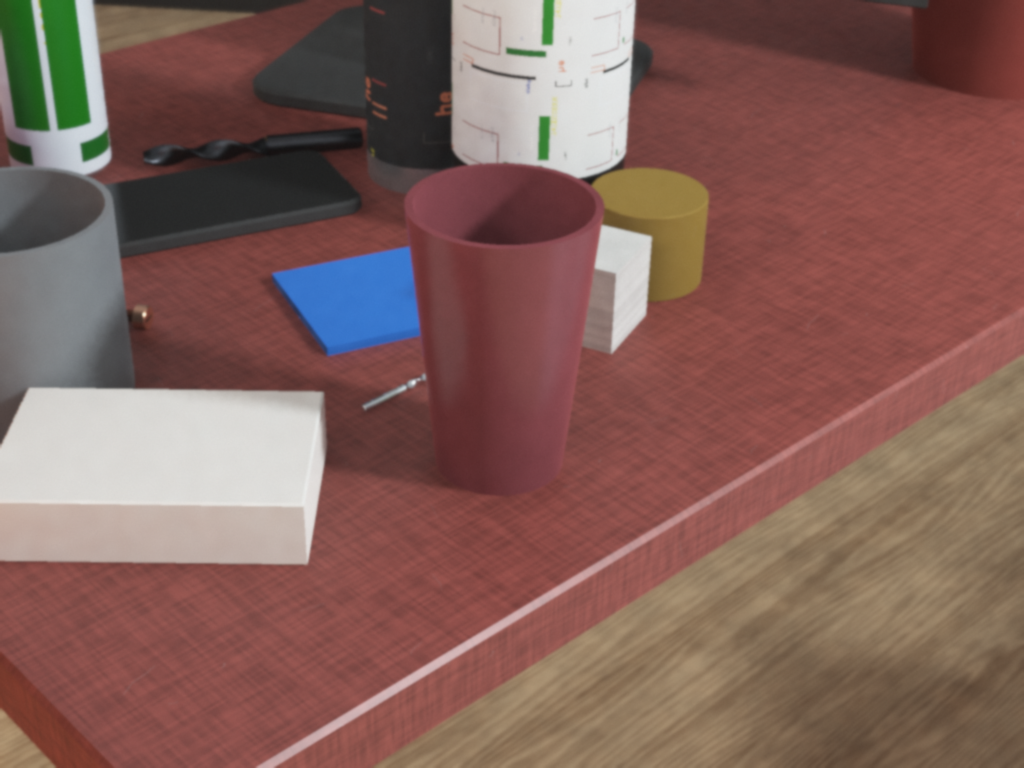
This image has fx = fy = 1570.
From the lens, the cylinder at (x=662, y=219) is about 72 cm away.
From the lens, the phone at (x=228, y=201) is about 81 cm away.
Along the optical axis, pixel (x=792, y=583) is offset behind pixel (x=20, y=447) by 138 cm.
The distance between the lens and the box at (x=162, y=476) is 57 cm.
